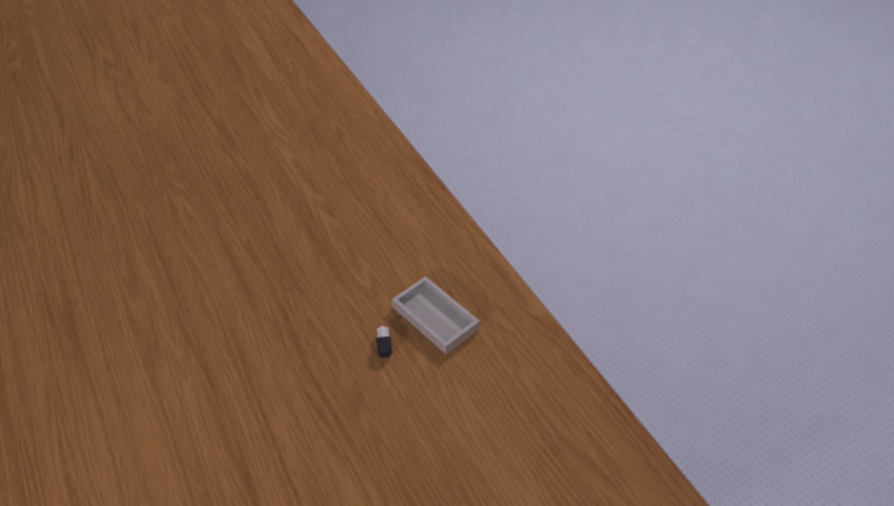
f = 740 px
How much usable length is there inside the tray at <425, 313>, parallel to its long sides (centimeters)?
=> 8.0
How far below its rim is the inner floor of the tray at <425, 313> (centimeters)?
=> 0.9
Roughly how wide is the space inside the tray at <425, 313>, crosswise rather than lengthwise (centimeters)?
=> 4.1
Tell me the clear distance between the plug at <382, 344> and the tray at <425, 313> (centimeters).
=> 2.6
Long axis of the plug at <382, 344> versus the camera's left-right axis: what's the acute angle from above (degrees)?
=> 83
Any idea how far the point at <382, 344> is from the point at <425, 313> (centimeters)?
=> 6.6
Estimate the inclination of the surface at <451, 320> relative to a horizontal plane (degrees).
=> 0
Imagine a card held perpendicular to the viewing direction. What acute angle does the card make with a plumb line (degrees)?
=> 46
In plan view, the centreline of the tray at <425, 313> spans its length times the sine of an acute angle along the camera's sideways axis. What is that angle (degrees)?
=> 42
